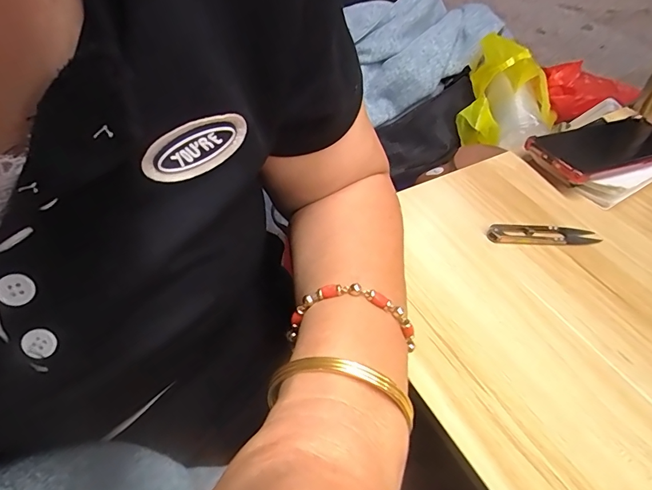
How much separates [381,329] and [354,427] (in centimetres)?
6.3

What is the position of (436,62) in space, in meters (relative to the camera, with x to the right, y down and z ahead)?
(0.170, -0.283, 0.653)

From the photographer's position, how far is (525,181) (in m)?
0.445

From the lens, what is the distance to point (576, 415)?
280 mm

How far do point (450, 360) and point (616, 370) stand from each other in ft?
0.397

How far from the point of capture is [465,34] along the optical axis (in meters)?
0.691

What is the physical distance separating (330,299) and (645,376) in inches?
10.08

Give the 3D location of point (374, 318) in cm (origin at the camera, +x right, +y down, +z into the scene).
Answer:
(2.3, 3.5, 20.1)

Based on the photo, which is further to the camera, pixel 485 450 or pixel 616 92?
pixel 616 92

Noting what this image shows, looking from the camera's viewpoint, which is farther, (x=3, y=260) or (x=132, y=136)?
(x=3, y=260)

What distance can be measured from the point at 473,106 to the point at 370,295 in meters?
0.507

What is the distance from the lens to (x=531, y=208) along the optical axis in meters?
0.415

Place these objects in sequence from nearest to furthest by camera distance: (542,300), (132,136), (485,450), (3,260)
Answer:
(132,136) → (3,260) → (485,450) → (542,300)

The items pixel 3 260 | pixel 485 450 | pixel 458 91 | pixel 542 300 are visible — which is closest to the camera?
pixel 3 260

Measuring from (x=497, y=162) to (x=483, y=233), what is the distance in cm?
11.7

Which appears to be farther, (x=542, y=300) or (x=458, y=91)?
(x=458, y=91)

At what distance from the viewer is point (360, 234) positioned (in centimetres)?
23.7

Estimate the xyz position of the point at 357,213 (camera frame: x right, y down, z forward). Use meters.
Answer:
(0.019, -0.019, 0.250)

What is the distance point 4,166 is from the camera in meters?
0.133

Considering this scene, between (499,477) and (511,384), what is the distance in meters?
0.063

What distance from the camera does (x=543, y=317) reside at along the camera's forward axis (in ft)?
1.088

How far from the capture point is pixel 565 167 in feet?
1.363

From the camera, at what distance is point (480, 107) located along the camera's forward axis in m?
0.602
